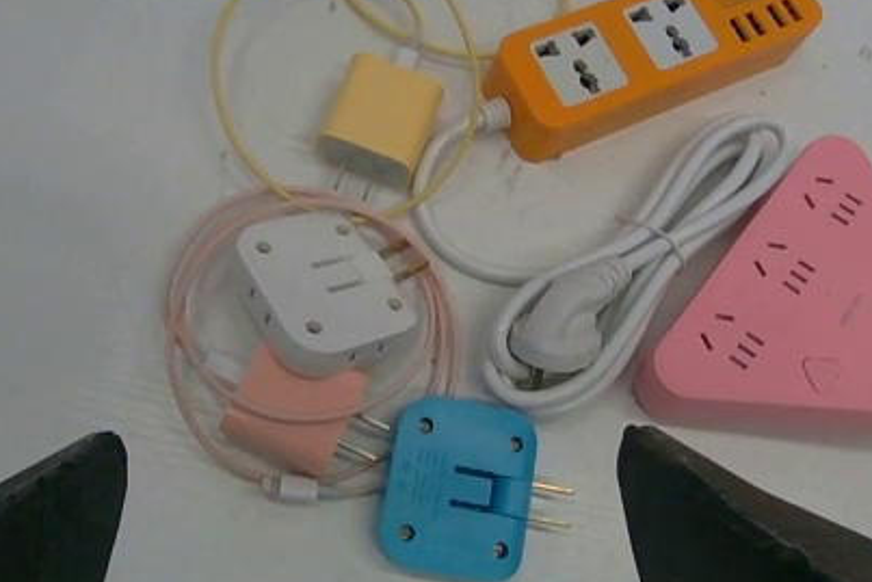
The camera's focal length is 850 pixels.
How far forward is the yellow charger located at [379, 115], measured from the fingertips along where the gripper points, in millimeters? 206 mm.
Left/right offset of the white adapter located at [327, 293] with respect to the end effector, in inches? Left by 1.0 in.
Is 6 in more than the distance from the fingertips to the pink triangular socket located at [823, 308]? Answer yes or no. No.
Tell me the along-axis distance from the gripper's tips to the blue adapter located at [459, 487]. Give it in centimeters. 7.6 cm.
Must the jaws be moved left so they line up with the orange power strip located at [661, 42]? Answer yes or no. No.
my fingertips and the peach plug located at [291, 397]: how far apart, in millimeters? 160 mm.
